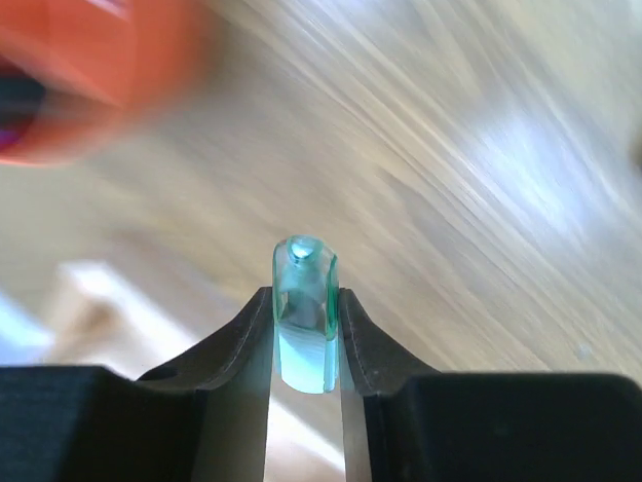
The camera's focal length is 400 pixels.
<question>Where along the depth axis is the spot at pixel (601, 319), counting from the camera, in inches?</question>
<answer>approx. 9.5 in</answer>
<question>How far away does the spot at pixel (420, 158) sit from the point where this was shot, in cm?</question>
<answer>approx. 22.6 cm</answer>
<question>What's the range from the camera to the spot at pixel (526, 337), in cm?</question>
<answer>approx. 26.2 cm</answer>
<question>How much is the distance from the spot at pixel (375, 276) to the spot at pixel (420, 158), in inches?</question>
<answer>approx. 3.4 in</answer>
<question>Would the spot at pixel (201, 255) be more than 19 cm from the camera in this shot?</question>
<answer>yes</answer>
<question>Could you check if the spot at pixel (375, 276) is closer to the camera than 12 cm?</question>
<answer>no</answer>
